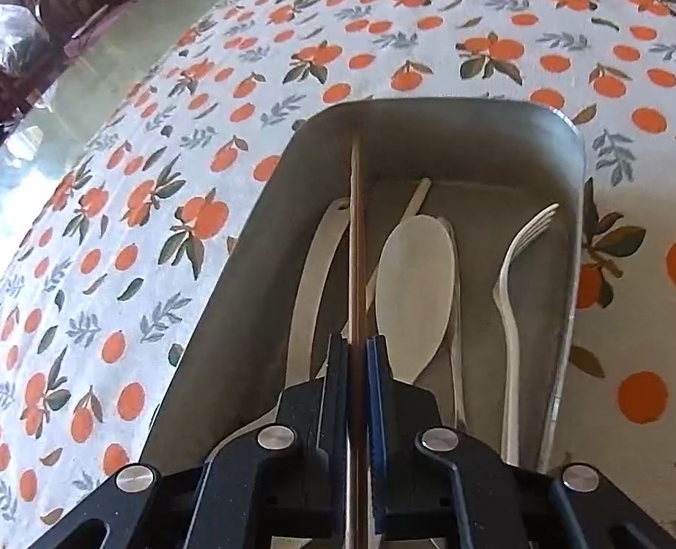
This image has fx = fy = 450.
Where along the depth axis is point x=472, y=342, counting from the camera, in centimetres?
17.1 centimetres

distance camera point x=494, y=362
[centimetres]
16.4 centimetres

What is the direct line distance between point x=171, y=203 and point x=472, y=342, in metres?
0.219 metres

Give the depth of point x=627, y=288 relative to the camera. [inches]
6.3 inches

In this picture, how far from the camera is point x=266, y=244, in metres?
0.183 metres

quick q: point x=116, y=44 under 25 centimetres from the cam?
nope

